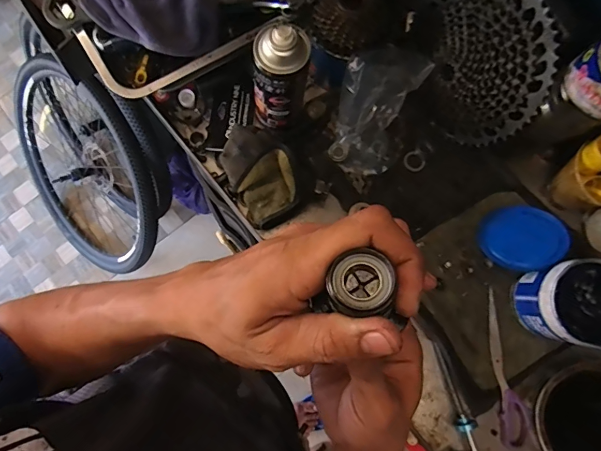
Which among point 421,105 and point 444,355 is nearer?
point 444,355

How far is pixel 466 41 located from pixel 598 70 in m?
0.143

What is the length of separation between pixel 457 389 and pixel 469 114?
14.07 inches

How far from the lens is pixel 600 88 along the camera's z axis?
410 millimetres

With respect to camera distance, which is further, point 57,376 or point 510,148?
point 510,148

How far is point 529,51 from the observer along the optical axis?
0.472 meters

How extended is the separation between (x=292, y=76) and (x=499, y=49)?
0.236m

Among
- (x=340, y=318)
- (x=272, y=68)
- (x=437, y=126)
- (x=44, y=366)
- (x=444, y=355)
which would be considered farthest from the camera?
(x=437, y=126)

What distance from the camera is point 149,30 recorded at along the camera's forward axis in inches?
19.24

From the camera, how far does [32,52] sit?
1.115 m

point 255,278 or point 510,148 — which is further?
point 510,148

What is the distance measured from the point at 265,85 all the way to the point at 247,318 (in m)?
0.354

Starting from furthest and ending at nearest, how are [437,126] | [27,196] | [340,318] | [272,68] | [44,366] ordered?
1. [27,196]
2. [437,126]
3. [272,68]
4. [44,366]
5. [340,318]

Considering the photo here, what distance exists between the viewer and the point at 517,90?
0.498m

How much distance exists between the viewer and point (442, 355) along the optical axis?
1.842 feet

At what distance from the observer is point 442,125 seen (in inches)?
24.15

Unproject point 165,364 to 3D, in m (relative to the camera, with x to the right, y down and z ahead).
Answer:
(-0.143, 0.147, 0.431)

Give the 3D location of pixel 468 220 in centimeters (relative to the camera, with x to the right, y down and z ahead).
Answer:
(23.4, -0.6, 59.9)

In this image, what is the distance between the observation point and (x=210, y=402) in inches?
16.46

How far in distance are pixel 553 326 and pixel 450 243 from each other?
0.505 feet

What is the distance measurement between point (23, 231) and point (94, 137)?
511mm

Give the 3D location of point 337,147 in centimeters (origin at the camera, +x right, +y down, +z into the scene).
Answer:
(5.2, -10.9, 59.0)

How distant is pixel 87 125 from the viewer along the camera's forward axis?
3.809ft
